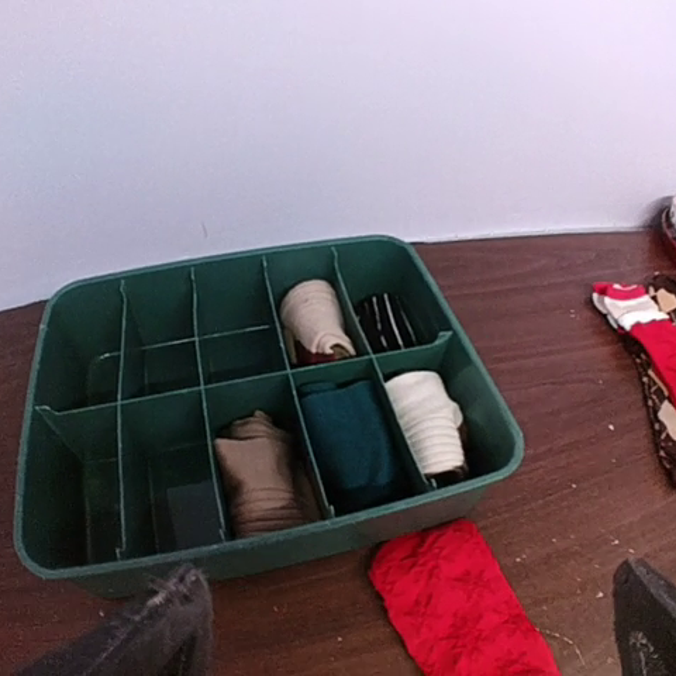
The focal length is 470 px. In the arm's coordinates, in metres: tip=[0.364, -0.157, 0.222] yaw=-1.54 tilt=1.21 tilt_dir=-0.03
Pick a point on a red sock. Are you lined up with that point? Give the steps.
Red sock: pixel (457, 613)
Spot straight below the gripper: (360, 675)
Offset right in the picture ~ 0.059 m
Offset up in the picture ~ 0.042 m
Picture right, in the arm's axes = (cos(yaw), sin(yaw)) = (cos(-1.54), sin(-1.54)) = (0.031, -1.000)
Picture up, in the arm's axes = (-sin(yaw), cos(yaw)) = (1.000, 0.031)
Move = offset right * picture right + offset up * picture up = 0.059 * (0.031, -1.000) + 0.042 * (1.000, 0.031) = (0.044, -0.058) m
Goal = tip + move = (0.364, -0.157) + (0.044, -0.058) = (0.408, -0.215) m
Distance to move = sqrt(0.044**2 + (-0.058)**2) = 0.073 m
Lined up (within 0.02 m)? 0.073 >= 0.02, so no
